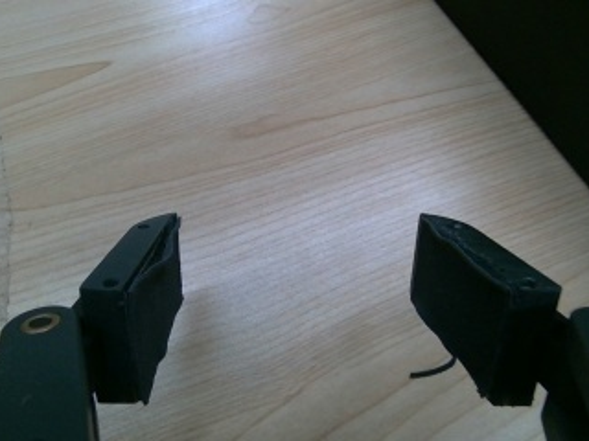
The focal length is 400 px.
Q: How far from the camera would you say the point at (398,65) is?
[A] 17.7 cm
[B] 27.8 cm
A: A
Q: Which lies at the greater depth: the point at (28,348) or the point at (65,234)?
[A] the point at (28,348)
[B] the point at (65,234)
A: B
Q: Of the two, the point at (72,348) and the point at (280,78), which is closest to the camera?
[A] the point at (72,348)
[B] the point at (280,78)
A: A
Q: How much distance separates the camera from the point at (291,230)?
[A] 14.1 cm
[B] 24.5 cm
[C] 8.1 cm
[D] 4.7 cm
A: A
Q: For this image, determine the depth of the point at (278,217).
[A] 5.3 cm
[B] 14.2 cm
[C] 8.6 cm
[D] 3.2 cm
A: B
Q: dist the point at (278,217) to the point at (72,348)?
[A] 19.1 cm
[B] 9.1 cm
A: B
